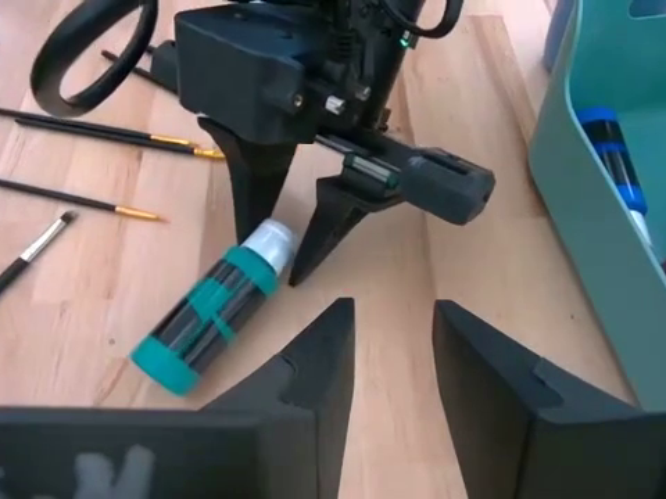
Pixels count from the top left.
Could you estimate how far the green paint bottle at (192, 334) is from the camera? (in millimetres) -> Estimated at 212 mm.
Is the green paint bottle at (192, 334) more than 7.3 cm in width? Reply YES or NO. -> NO
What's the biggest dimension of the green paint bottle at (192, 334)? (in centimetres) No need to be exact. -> Probably 10 cm.
